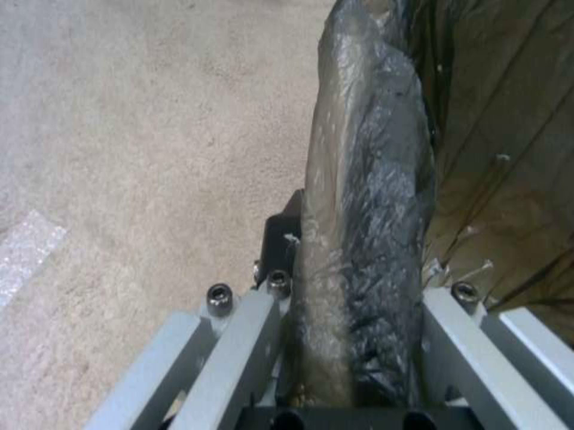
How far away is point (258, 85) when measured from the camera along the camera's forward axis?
1.120 ft

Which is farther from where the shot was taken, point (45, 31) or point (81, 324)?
point (45, 31)

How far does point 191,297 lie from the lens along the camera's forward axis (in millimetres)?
269

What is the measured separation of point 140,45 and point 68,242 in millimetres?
185

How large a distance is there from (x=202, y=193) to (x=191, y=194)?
1.1 centimetres

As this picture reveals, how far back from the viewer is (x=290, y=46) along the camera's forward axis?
0.360 meters

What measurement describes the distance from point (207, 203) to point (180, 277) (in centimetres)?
6.1

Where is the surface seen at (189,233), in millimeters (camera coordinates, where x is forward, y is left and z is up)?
(286, 96, -11)

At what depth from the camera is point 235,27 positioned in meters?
0.360

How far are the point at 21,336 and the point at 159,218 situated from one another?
128mm

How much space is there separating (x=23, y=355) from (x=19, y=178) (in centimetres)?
12.7

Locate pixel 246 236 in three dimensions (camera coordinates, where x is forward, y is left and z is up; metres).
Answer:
(0.290, 0.041, -0.014)

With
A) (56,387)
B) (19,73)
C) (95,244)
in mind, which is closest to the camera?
(56,387)

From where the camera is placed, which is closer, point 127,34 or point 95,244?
point 95,244

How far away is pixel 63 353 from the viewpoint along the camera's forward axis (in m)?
0.243

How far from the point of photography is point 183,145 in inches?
12.28

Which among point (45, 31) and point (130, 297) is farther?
point (45, 31)

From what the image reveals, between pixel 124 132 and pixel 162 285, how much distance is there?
0.133 meters

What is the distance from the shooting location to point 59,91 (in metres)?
0.312

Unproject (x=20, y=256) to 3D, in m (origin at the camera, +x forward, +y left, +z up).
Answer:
(0.261, 0.239, -0.026)

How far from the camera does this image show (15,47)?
12.67 inches

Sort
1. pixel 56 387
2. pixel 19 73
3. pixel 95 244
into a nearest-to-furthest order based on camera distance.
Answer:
pixel 56 387, pixel 95 244, pixel 19 73

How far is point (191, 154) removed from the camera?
310 mm
